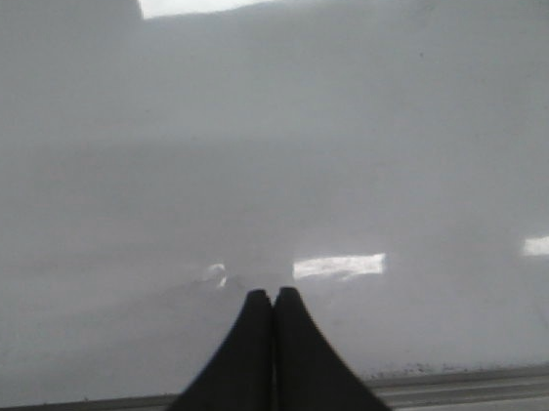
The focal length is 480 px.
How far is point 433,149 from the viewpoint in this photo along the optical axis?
0.150 metres

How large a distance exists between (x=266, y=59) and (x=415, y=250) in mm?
76

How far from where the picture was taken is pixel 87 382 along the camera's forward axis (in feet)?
0.479

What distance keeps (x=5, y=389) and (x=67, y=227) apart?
0.051 meters

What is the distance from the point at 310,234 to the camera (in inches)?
5.85

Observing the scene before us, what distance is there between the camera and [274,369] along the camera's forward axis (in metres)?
0.089

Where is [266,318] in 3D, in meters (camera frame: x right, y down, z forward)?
(-0.002, 0.023, 0.096)

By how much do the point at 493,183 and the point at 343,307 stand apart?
61mm

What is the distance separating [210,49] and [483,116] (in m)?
0.088

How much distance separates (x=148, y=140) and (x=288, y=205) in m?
0.048

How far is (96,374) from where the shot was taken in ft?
0.479

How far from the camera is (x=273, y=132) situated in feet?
0.489

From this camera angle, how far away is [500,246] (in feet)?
0.494

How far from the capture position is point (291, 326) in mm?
93

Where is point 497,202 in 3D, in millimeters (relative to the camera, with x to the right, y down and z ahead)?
(69, -1, 150)

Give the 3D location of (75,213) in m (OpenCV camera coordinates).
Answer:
(-0.061, 0.002, 0.147)

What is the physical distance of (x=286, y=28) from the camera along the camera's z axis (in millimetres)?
150

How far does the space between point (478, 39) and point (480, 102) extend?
20 millimetres
